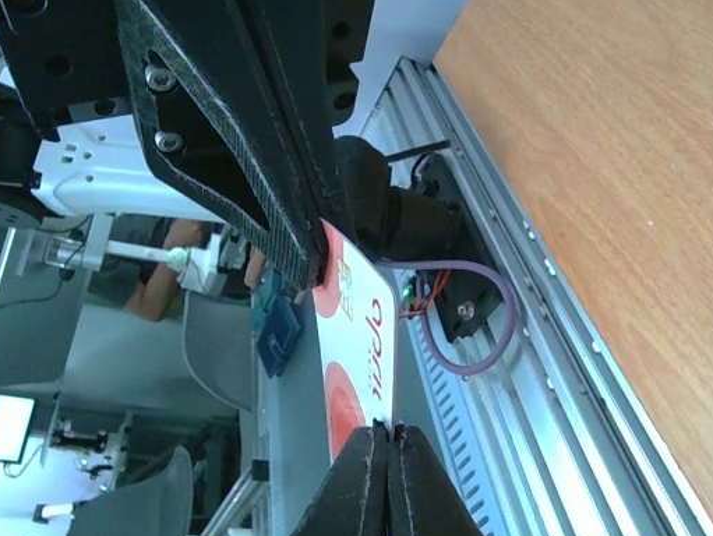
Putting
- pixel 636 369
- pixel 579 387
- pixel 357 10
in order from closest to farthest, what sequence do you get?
1. pixel 357 10
2. pixel 636 369
3. pixel 579 387

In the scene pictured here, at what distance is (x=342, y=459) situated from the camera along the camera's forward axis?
78mm

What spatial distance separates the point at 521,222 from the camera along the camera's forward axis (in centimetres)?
41.9

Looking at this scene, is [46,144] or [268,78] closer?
[268,78]

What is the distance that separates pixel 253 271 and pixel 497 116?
698 millimetres

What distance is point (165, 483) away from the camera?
5.539 ft

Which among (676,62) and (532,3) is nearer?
(676,62)

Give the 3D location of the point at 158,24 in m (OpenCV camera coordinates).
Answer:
(-0.041, -0.051, 0.115)

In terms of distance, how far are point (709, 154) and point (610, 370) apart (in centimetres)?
13.2

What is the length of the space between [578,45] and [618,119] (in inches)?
3.41

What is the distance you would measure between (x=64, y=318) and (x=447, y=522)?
104.4 cm

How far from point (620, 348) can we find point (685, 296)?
4.8cm

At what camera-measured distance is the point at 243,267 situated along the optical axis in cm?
135.4

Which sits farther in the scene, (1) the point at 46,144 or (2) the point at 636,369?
(1) the point at 46,144

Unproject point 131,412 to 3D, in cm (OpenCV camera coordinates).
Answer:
(-133.4, 86.0, 333.3)

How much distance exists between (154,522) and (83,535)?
0.214 meters

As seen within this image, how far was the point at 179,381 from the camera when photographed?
3.335m

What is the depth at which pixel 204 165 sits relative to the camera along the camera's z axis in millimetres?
154

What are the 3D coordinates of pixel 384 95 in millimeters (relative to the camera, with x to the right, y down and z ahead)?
(37, -227, 720)

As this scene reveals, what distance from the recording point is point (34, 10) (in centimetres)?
12.5

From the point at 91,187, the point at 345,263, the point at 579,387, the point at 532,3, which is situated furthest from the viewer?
the point at 532,3

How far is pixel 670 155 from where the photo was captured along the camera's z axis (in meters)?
0.303

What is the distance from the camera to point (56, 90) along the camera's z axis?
14.7cm
